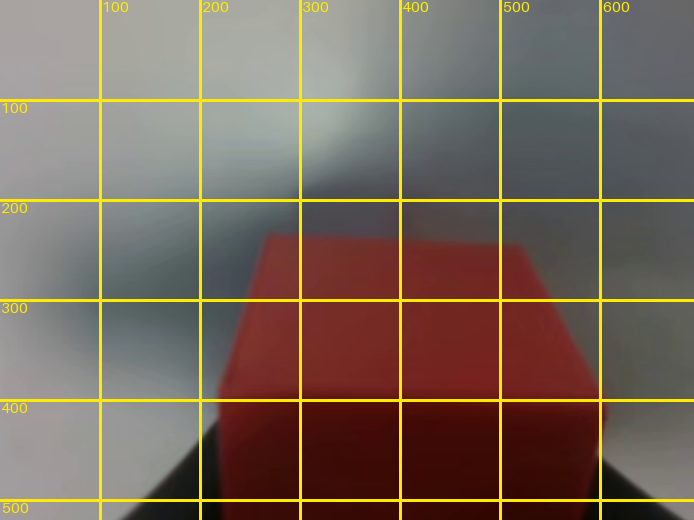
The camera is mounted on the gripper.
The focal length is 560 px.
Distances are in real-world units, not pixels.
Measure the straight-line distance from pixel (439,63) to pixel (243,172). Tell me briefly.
Estimated: 44 millimeters.
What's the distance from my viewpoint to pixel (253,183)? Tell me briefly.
Roughly 116 millimeters.
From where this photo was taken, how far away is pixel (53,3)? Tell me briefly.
Close to 107 millimeters.
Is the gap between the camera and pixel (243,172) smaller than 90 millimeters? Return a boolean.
false
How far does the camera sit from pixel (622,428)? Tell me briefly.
Somewhere near 128 millimeters.
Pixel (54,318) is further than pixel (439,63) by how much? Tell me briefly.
27 millimeters farther.
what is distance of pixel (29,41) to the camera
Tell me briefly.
Somewhere near 110 millimeters.
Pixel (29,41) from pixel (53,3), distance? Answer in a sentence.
I'd say 9 millimeters.
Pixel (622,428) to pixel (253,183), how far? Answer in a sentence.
That's roughly 97 millimeters.
